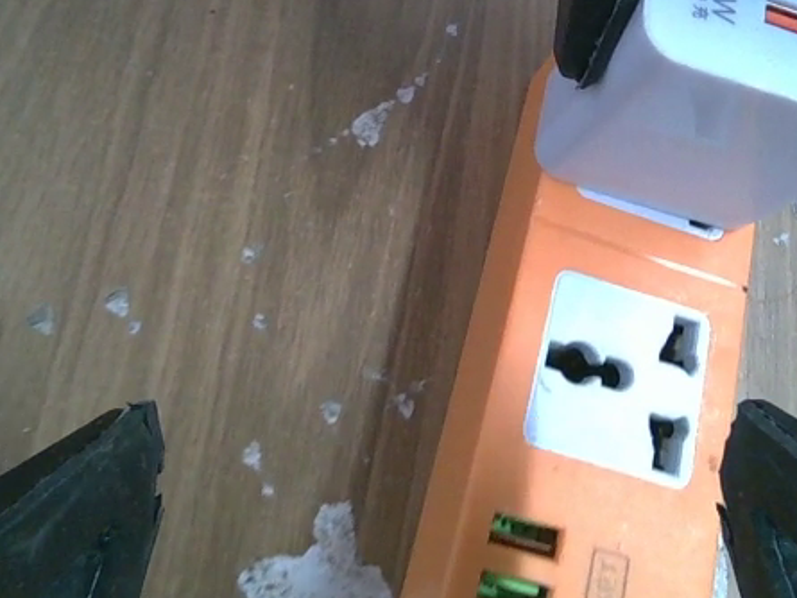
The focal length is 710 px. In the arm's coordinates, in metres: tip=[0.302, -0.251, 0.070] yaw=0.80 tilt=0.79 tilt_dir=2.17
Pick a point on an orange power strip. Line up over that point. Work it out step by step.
Orange power strip: pixel (541, 530)
Where the gripper would land: (387, 447)
Offset right in the image ≈ 0.025 m
Offset up in the image ≈ -0.014 m
Image right, in the arm's axes = (cos(yaw), sin(yaw)) = (cos(0.80), sin(0.80)) = (0.697, 0.717)
Image up, in the arm's axes = (-sin(yaw), cos(yaw)) = (-0.717, 0.697)
Move = offset right × image right + offset up × image up = 0.025 × (0.697, 0.717) + (-0.014) × (-0.717, 0.697) = (0.027, 0.008) m
New position = tip + move = (0.302, -0.251) + (0.027, 0.008) = (0.329, -0.243) m
Length of the move = √(0.027² + 0.008²) = 0.028 m
Lined up already (within 0.02 m)? 0.028 ≥ 0.02, so no
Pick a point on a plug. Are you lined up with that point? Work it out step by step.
Plug: pixel (781, 67)
Where the gripper would land: (387, 447)
Offset right in the image ≈ 0.046 m
Offset up in the image ≈ 0.052 m
Image right, in the arm's axes = (cos(yaw), sin(yaw)) = (cos(0.80), sin(0.80)) = (0.697, 0.717)
Image up, in the arm's axes = (-sin(yaw), cos(yaw)) = (-0.717, 0.697)
Move = offset right × image right + offset up × image up = 0.046 × (0.697, 0.717) + 0.052 × (-0.717, 0.697) = (-0.005, 0.069) m
New position = tip + move = (0.302, -0.251) + (-0.005, 0.069) = (0.297, -0.182) m
Length of the move = √((-0.005)² + 0.069²) = 0.069 m
Lined up (within 0.02 m)? 0.069 ≥ 0.02, so no
